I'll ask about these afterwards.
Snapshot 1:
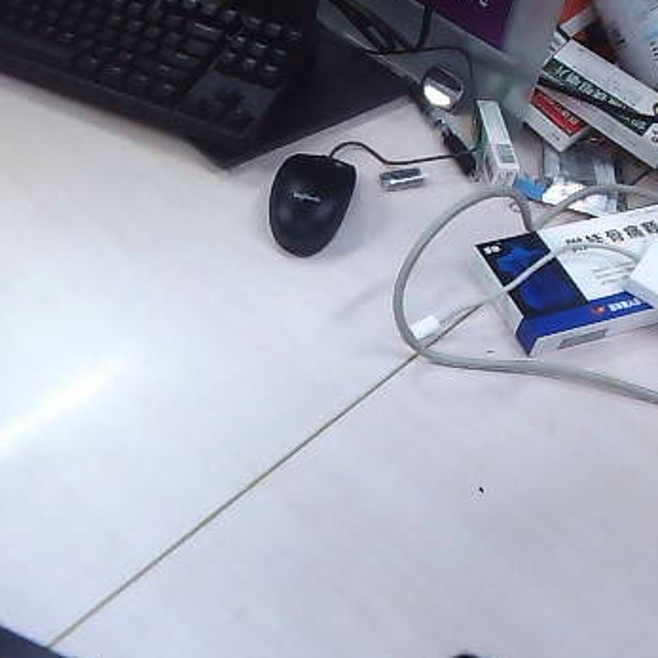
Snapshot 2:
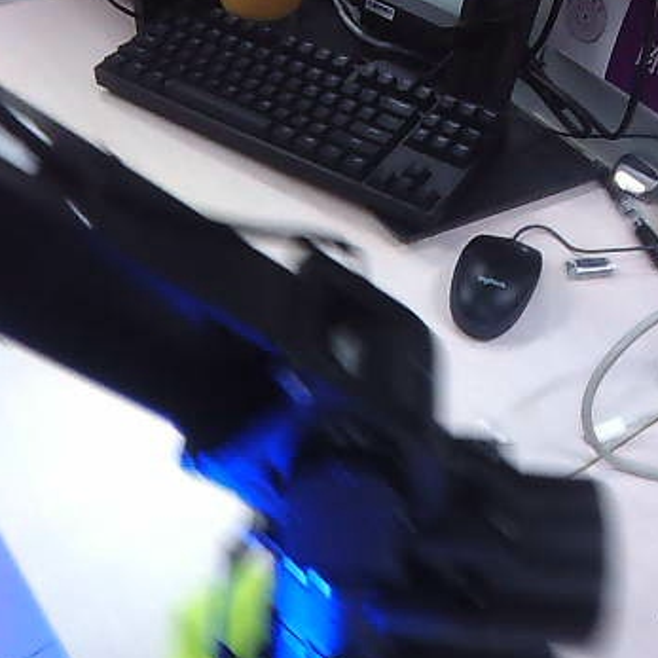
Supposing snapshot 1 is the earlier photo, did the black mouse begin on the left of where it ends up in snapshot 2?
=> yes
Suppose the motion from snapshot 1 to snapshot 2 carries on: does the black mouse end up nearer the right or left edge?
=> right
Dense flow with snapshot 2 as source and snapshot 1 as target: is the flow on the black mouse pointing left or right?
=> left
